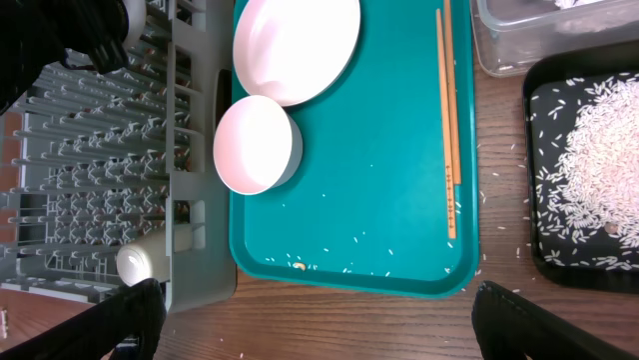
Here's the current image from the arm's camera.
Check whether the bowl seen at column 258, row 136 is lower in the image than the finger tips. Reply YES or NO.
NO.
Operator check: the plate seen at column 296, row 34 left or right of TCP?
Left.
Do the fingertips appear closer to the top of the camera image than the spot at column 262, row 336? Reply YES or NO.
YES.
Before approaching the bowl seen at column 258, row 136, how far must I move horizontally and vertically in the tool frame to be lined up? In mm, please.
Left 79 mm, down 55 mm.
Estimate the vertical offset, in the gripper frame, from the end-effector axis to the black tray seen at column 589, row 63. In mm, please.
Up 47 mm.
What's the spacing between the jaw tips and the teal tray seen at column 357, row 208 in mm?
280 mm.
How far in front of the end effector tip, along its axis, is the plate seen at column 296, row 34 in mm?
390 mm.
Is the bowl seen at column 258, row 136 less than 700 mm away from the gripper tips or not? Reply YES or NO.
YES.
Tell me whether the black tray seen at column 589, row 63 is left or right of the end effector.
Right.
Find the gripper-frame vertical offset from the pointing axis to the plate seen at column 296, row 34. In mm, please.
Up 67 mm.
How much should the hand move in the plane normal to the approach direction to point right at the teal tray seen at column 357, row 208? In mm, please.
Right 46 mm, down 114 mm.
